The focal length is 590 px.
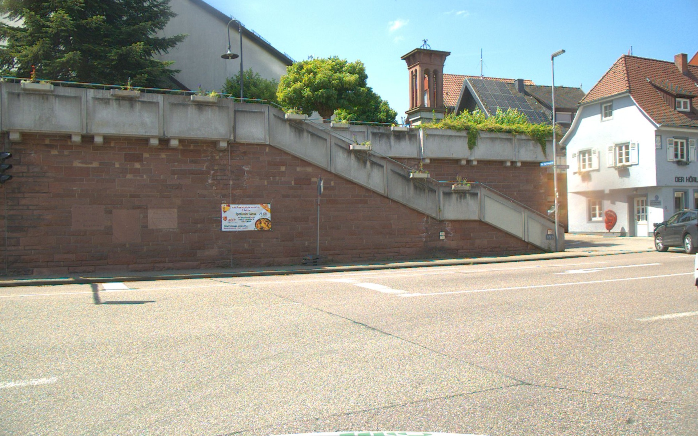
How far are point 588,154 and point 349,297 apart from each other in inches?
1150

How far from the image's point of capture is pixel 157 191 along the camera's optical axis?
18887mm

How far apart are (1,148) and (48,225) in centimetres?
243

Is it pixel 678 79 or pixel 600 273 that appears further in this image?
pixel 678 79

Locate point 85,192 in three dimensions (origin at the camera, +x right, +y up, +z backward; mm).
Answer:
(-8253, 637, -18018)

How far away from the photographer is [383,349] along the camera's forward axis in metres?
6.66

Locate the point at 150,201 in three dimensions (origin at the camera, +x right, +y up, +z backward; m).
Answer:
(-6.54, 0.41, -18.76)

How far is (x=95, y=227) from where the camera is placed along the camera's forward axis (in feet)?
59.3

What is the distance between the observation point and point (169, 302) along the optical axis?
1051 cm

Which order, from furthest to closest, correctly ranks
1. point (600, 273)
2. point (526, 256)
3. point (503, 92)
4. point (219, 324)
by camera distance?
1. point (503, 92)
2. point (526, 256)
3. point (600, 273)
4. point (219, 324)

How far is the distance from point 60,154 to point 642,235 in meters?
28.7

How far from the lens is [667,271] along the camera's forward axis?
48.0 feet

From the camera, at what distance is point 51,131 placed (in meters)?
17.0

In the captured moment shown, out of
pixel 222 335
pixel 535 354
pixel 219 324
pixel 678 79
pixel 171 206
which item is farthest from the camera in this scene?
pixel 678 79

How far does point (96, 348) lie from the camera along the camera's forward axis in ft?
22.1

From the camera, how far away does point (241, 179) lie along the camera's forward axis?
65.6 feet

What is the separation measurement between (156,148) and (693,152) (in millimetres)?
28518

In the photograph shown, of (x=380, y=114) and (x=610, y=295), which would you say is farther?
(x=380, y=114)

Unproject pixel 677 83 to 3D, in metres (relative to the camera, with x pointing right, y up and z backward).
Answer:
(19.36, 7.47, -35.18)

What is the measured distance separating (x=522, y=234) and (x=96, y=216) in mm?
16442

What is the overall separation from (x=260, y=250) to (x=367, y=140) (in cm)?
734

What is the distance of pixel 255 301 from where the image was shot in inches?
415
